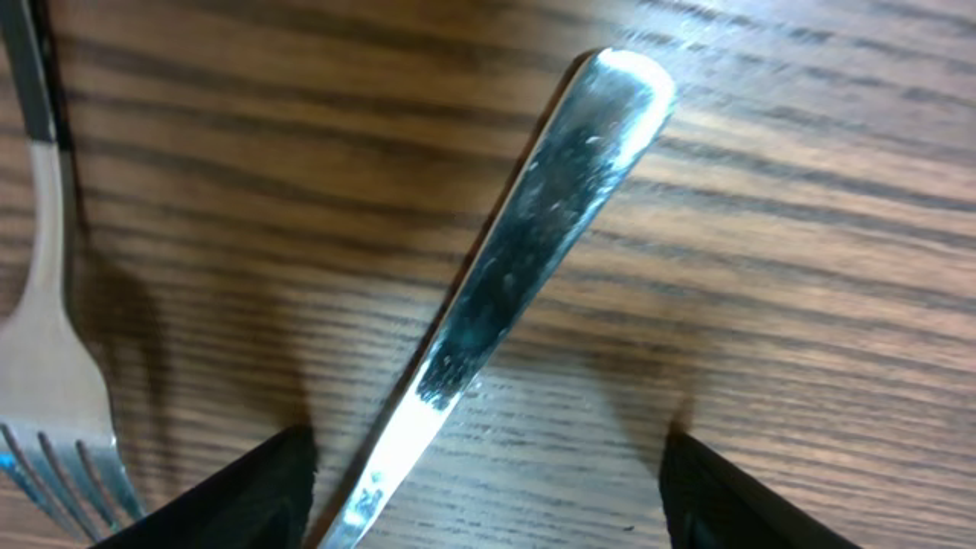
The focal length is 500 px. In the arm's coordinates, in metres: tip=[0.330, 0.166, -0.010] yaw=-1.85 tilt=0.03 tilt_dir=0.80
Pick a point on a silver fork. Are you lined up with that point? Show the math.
Silver fork: at (58, 452)
Going straight down, the gripper lands at: (485, 451)
Offset right in the image ~ -0.075 m
Offset up in the image ~ 0.005 m
Image right, in the arm's axes = (cos(yaw), sin(yaw)) = (cos(-1.85), sin(-1.85)) = (-0.276, -0.961)
Image up, in the arm's axes = (-sin(yaw), cos(yaw)) = (0.961, -0.276)
Move = offset right * image right + offset up * image up = -0.075 * (-0.276, -0.961) + 0.005 * (0.961, -0.276) = (0.026, 0.071) m
New position = tip + move = (0.330, 0.166) + (0.026, 0.071) = (0.356, 0.237) m
Length of the move = sqrt(0.026**2 + 0.071**2) = 0.076 m
Lined up (within 0.02 m)? 0.076 >= 0.02, so no
